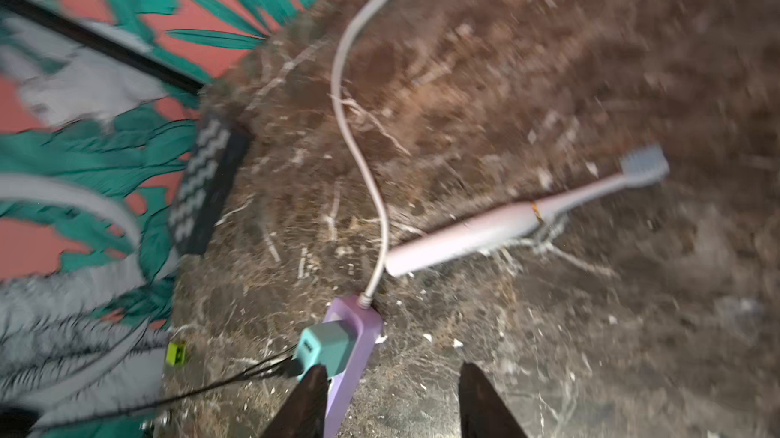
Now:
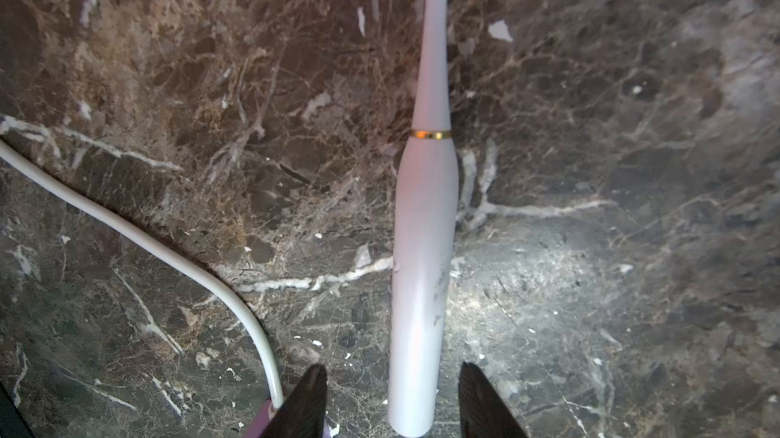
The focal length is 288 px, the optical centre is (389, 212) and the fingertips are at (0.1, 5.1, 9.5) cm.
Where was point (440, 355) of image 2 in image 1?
[476, 319]
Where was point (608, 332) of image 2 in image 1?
[587, 357]
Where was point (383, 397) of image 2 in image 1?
[426, 331]
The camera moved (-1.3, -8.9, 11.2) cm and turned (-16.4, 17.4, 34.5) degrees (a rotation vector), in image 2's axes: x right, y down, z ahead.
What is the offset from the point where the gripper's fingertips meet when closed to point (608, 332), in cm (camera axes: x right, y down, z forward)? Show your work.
Match in image 1: (587, 357)
Lens distortion: small
Corrected for the turn = (587, 357) rotated by (16.4, -17.4, -34.5) degrees = (491, 169)
Shift in y = 169 - 332 = -163 px
Pixels from centre = 169 - 212 = -43 px
Depth = (focal length * move down - pixels from centre * move ahead) / shift = (288 * (-8.9) - (-43) * 11.2) / (-163) = (-2563.2 - (-481.6)) / (-163) = -2081.6 / (-163) = 12.8 cm
Right of the camera: about 9.8 cm
Down from the camera: about 4.9 cm
From the fingertips = (right, down, depth) - fingertips = (9.8, 4.9, 12.8) - (0.1, 5.1, 9.5) = (9.7, -0.2, 3.3) cm
Would closing now pinch that exact spot? no
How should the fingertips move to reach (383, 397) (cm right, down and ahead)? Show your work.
Match in image 1: (426, 331)
Lens distortion: small
Corrected for the turn = (426, 331) rotated by (16.4, -17.4, -34.5) degrees = (376, 232)
Shift in y = 232 - 397 = -165 px
Pixels from centre = 232 - 212 = 20 px
Depth = (focal length * move down - pixels from centre * move ahead) / shift = (288 * (-8.9) - 20 * 11.2) / (-165) = (-2563.2 - 224) / (-165) = -2787.2 / (-165) = 16.9 cm
Right of the camera: about -0.4 cm
Down from the camera: about 10.1 cm
From the fingertips = (right, down, depth) - fingertips = (-0.4, 10.1, 16.9) - (0.1, 5.1, 9.5) = (-0.5, 5.0, 7.4) cm
Would closing now pinch that exact spot? no
